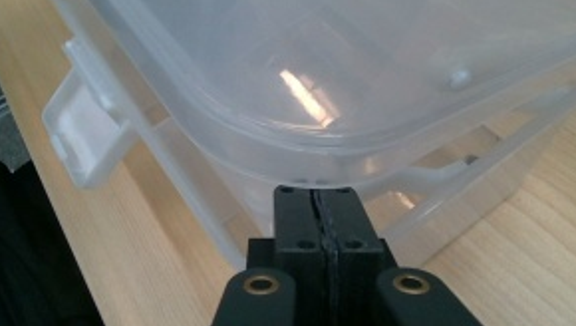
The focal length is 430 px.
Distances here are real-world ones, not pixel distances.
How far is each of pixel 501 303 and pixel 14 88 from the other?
1.315 ft

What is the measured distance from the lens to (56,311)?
0.864 ft

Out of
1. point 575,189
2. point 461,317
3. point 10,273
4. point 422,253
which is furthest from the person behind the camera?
point 10,273

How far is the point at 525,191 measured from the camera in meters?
0.26

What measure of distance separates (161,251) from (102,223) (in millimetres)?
50

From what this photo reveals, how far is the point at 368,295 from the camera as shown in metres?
0.08

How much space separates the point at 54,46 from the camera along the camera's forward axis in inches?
15.37

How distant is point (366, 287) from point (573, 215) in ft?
0.72

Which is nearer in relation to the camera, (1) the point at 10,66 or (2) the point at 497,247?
(2) the point at 497,247

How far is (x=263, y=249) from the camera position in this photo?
9.0 cm

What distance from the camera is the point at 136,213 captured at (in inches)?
11.09

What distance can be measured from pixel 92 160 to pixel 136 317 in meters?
0.10

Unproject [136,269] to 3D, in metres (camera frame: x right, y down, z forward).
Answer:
(-0.094, 0.066, 0.260)

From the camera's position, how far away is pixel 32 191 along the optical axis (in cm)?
34.9

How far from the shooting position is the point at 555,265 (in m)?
0.23

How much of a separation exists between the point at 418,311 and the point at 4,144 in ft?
4.73

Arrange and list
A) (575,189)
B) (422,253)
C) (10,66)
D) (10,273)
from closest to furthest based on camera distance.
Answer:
1. (422,253)
2. (575,189)
3. (10,273)
4. (10,66)

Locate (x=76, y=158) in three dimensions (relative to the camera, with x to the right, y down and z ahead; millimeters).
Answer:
(-114, -3, 229)

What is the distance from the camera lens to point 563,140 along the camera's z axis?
0.27m

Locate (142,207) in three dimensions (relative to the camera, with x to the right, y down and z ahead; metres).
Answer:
(-0.098, 0.030, 0.284)

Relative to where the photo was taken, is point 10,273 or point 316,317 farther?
point 10,273

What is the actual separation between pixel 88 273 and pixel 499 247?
0.24 meters
